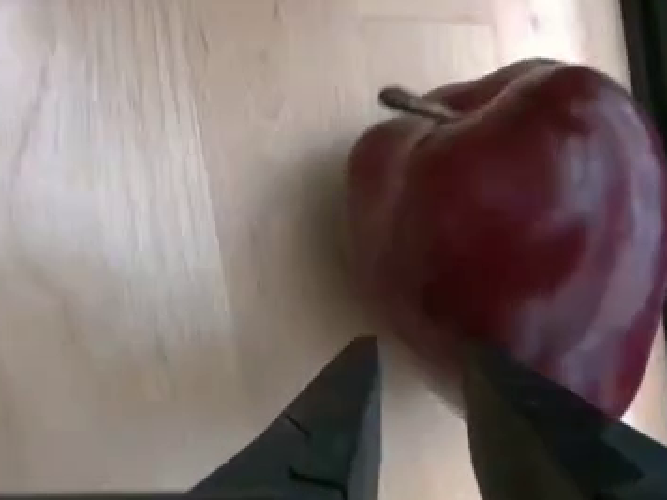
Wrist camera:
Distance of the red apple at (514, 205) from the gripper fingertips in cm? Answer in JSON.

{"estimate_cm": 3}

